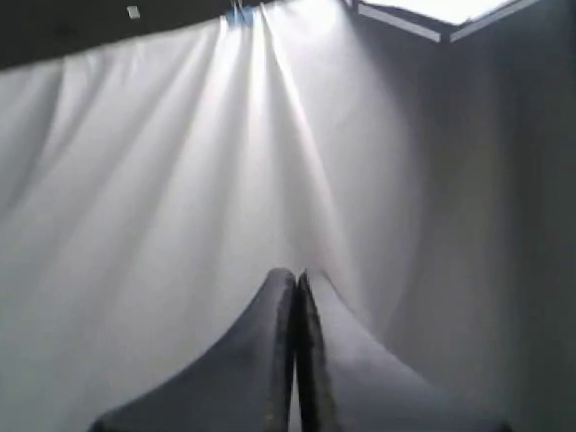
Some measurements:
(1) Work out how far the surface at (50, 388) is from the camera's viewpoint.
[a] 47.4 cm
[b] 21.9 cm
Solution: a
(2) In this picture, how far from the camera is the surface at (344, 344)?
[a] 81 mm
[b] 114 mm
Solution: a
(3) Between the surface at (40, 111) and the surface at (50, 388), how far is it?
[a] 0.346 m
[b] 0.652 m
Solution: a
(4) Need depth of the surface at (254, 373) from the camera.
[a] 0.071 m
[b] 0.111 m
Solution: a
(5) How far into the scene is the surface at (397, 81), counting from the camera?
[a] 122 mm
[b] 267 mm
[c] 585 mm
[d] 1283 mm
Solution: c
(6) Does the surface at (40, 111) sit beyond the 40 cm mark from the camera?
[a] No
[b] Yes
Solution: b
